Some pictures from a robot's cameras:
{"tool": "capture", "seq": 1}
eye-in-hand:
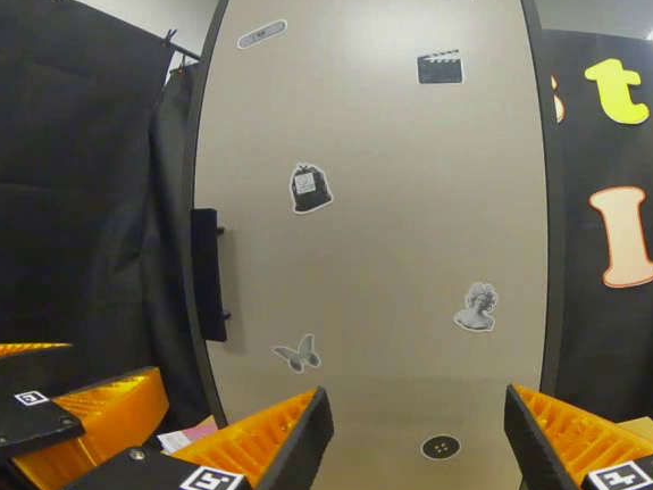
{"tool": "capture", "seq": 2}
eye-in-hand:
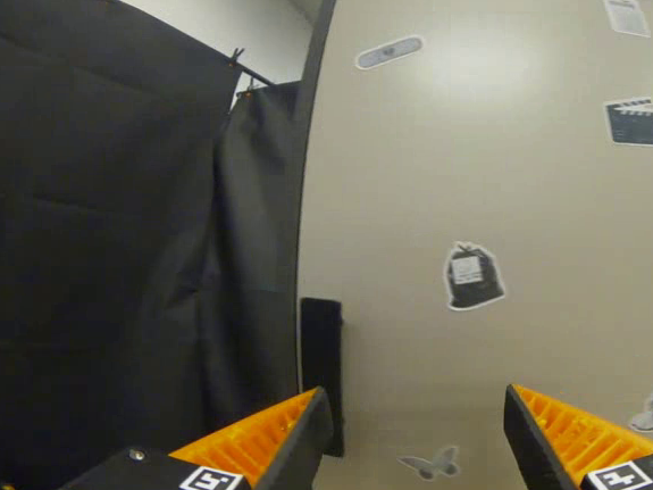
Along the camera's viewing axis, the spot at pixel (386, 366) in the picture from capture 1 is thirty-two centimetres out.
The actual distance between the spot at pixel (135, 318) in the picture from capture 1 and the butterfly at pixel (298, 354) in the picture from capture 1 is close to seventy-nine centimetres.
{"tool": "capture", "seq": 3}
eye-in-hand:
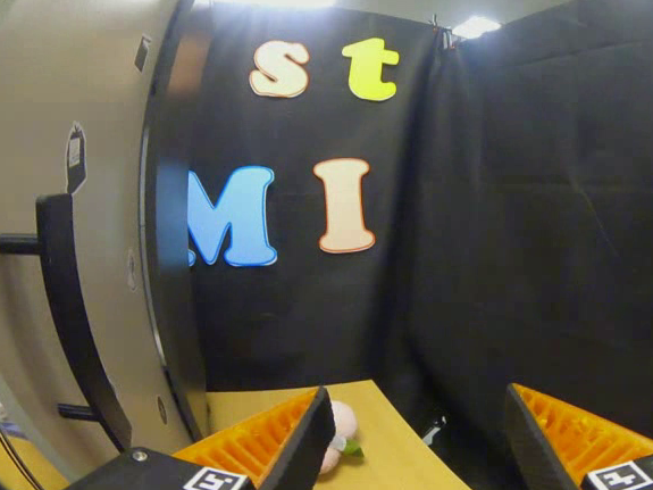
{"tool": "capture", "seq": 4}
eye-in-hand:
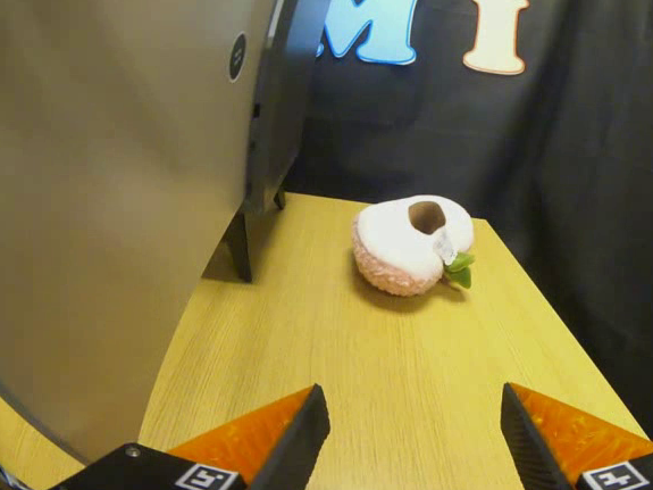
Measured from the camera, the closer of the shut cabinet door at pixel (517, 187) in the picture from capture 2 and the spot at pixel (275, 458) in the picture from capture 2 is the spot at pixel (275, 458) in the picture from capture 2.
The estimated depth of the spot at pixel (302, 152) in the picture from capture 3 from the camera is one hundred three centimetres.
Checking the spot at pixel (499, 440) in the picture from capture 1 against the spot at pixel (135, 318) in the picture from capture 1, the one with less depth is the spot at pixel (499, 440) in the picture from capture 1.
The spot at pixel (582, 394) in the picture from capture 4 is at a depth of thirty centimetres.
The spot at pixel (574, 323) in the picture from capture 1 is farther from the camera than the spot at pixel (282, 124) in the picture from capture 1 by fifty-two centimetres.
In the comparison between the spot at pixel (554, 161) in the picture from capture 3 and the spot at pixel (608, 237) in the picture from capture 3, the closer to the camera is the spot at pixel (608, 237) in the picture from capture 3.
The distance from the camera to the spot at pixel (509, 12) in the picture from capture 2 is twenty-two centimetres.
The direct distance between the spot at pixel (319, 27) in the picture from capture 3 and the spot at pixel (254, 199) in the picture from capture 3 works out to seventy-four centimetres.
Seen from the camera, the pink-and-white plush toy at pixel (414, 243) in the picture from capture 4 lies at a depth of forty-one centimetres.
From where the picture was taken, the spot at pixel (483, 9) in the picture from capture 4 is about sixty-eight centimetres away.
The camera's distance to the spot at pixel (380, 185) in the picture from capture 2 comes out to twenty-six centimetres.
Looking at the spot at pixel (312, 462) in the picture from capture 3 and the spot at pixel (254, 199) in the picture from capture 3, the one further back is the spot at pixel (254, 199) in the picture from capture 3.
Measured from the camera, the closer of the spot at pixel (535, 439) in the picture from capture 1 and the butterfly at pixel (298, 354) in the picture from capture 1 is the spot at pixel (535, 439) in the picture from capture 1.
